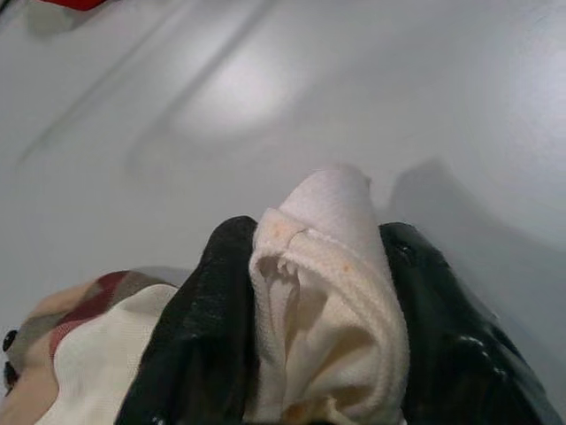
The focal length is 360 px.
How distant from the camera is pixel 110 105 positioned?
0.233 metres

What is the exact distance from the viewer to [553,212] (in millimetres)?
98

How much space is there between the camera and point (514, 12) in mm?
113

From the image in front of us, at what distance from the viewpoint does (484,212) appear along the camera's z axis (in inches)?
4.18

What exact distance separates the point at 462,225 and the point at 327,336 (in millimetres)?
67

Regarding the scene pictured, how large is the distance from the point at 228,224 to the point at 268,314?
29 millimetres

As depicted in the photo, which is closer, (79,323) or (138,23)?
(79,323)

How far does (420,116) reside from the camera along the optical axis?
0.123 metres

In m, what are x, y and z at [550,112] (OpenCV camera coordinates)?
(0.077, -0.029, 0.103)

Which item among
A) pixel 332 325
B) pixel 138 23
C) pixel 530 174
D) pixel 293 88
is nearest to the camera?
pixel 332 325

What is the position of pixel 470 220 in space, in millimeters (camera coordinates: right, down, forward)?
(56, 2, 107)

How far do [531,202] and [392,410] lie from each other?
0.075 metres

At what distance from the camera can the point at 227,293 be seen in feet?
0.206

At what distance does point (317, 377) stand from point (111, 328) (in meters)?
0.092

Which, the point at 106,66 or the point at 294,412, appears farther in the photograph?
the point at 106,66

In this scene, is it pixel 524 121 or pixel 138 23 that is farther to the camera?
pixel 138 23

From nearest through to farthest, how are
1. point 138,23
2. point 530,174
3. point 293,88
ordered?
point 530,174 → point 293,88 → point 138,23

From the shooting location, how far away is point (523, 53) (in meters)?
0.109

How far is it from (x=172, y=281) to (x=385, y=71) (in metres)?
0.129

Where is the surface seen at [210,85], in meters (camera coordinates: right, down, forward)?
(-0.040, -0.066, 0.185)

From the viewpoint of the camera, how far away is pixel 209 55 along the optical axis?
0.624 ft

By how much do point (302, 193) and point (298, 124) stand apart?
0.077 meters

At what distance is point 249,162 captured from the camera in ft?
0.521
